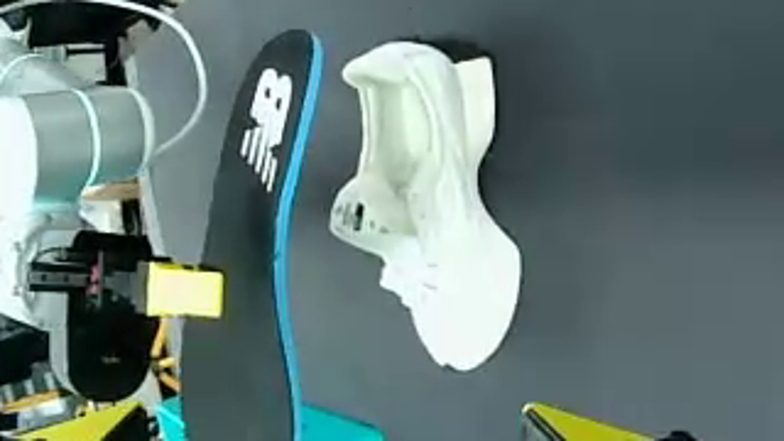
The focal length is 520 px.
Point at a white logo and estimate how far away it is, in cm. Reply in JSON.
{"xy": [273, 96], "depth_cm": 23.9}
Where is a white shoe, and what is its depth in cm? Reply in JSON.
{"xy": [415, 211], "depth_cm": 37.6}
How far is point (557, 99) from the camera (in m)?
0.381
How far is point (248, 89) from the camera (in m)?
0.257
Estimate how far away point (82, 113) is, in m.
0.435
